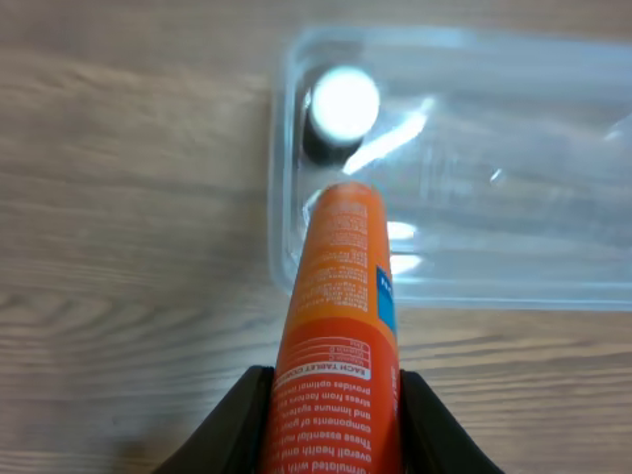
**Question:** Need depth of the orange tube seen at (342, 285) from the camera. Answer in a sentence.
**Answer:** In camera coordinates, the orange tube seen at (342, 285) has a depth of 10.0 centimetres.

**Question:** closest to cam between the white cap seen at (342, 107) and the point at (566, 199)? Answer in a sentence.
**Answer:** For the white cap seen at (342, 107) versus the point at (566, 199), closer to the camera is the white cap seen at (342, 107).

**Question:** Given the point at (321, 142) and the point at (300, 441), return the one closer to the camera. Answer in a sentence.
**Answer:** Between the point at (321, 142) and the point at (300, 441), the one closer to the camera is the point at (300, 441).

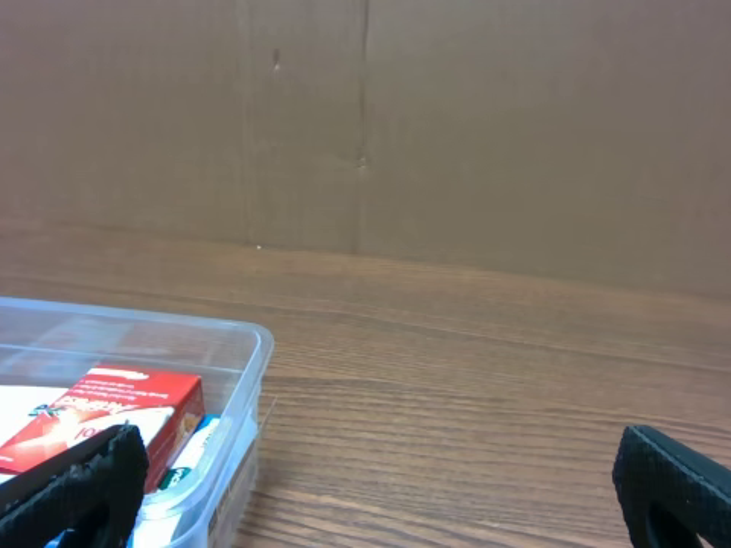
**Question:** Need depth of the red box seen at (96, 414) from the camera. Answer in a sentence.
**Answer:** In camera coordinates, the red box seen at (96, 414) has a depth of 26.5 centimetres.

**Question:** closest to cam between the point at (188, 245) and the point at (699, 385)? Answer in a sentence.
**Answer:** For the point at (188, 245) versus the point at (699, 385), closer to the camera is the point at (699, 385).

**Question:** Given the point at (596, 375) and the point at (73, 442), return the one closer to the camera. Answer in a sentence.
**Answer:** Between the point at (596, 375) and the point at (73, 442), the one closer to the camera is the point at (73, 442).

